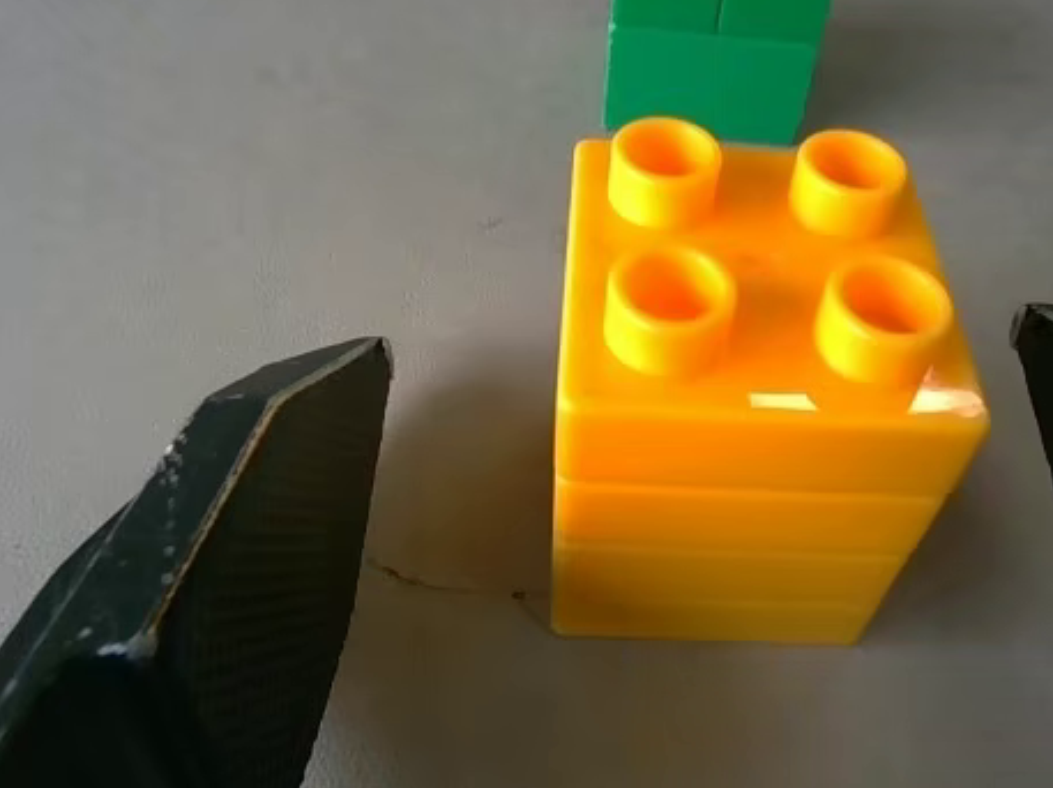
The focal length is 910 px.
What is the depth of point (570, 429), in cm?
6.9
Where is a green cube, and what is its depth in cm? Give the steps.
Location: (743, 88)
Endpoints: (608, 76), (807, 95)
Span in the image = sqrt((807 - 608)^2 + (95 - 76)^2) = 200 px
Real span: about 3.0 cm
Distance = focal length * real span / span in the image = 910 * 3.0 / 200 = 13.7 cm
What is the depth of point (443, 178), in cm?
13.2
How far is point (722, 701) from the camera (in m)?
0.086
